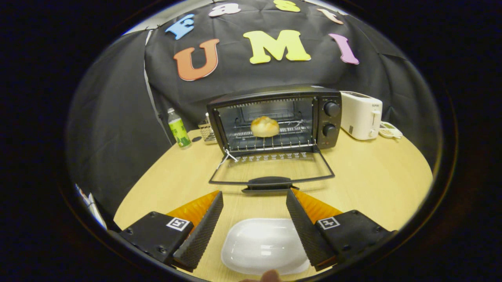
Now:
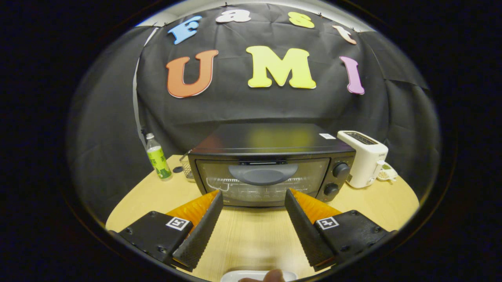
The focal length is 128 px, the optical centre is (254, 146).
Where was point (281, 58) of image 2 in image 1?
[276, 39]
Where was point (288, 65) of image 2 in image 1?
[282, 43]
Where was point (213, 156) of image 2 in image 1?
[226, 102]
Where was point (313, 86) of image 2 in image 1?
[309, 58]
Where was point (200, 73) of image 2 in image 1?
[206, 58]
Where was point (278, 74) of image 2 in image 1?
[275, 51]
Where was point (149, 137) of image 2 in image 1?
[170, 111]
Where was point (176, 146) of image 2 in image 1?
[193, 123]
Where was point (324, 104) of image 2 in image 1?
[322, 73]
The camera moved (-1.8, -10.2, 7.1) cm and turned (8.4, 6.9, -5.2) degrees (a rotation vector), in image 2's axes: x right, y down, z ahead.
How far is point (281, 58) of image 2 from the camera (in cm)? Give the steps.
Same point in image 1: (276, 39)
Lens distortion: too large to triangulate
Estimated depth ≈ 49.9 cm
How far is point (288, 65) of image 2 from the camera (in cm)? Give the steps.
Same point in image 1: (282, 43)
Lens distortion: too large to triangulate
Estimated depth ≈ 50.6 cm
